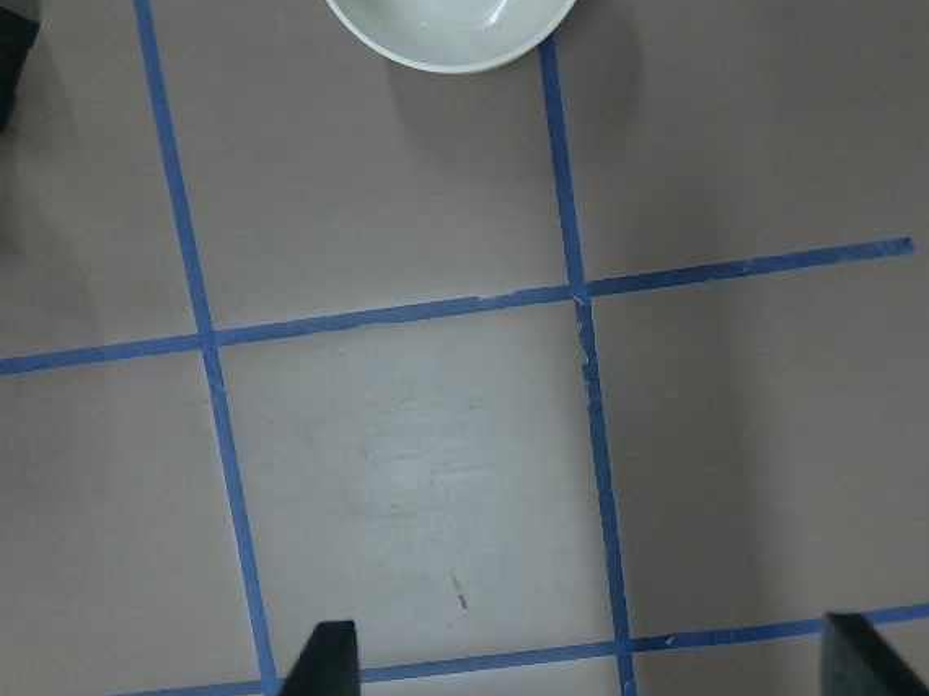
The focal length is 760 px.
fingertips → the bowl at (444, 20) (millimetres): 391
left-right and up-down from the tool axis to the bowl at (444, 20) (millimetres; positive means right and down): (-63, -225)
